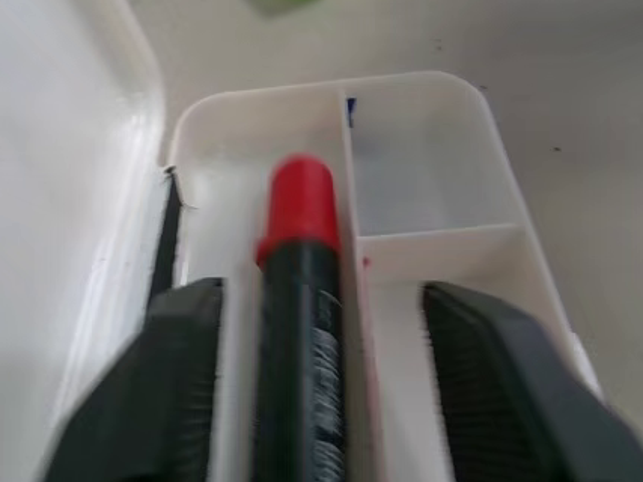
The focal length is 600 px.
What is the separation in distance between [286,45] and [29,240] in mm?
119

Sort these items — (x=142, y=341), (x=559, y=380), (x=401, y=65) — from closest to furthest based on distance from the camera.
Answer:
(x=559, y=380) → (x=142, y=341) → (x=401, y=65)

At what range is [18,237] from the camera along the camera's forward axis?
0.095m

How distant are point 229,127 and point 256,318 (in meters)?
0.054

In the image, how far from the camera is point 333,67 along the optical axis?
18.1cm

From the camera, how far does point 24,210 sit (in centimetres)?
9.8

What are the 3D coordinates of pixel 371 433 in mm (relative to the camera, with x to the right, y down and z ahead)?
(8, 31, 95)

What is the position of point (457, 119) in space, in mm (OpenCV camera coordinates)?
(33, -29, 149)

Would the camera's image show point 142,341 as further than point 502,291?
No

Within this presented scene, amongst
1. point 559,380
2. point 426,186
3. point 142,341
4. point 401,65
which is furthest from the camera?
point 401,65

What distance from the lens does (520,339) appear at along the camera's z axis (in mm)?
81

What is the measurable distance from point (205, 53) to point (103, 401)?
143 millimetres

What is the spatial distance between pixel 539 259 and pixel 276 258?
0.048 m

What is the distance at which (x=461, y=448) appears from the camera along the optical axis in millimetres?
93

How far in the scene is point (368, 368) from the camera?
102 mm

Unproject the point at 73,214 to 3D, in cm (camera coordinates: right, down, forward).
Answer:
(-4.8, -0.5, 11.2)

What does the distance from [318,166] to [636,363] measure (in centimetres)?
7.1

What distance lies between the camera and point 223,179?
0.488 ft

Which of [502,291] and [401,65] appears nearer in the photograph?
[502,291]

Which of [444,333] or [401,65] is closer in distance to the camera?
[444,333]

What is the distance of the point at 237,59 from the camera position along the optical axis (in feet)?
0.622

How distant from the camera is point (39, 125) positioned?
0.107 meters
